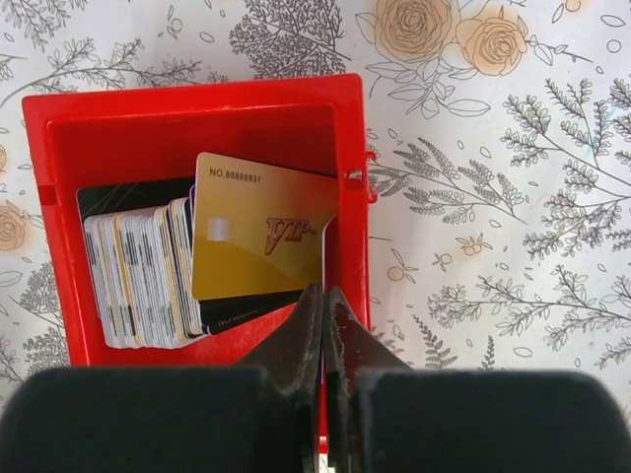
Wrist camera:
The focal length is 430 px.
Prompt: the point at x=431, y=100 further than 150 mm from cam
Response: Yes.

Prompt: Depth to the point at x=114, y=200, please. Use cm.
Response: 16.6 cm.

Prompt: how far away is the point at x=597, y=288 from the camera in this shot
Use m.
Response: 0.219 m.

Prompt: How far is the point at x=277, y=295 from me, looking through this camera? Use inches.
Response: 7.1 in.

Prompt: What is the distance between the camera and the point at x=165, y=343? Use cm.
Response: 17.0 cm.

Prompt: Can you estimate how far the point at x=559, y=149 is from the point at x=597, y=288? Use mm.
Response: 77 mm.

